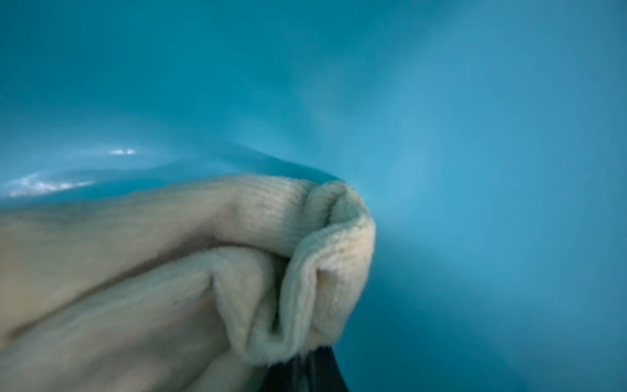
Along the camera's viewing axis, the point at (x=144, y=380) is 6.6 cm out.
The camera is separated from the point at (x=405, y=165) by 7.5 cm.
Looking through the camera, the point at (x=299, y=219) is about 7.6 cm away.
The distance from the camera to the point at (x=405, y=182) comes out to 7.7 cm.
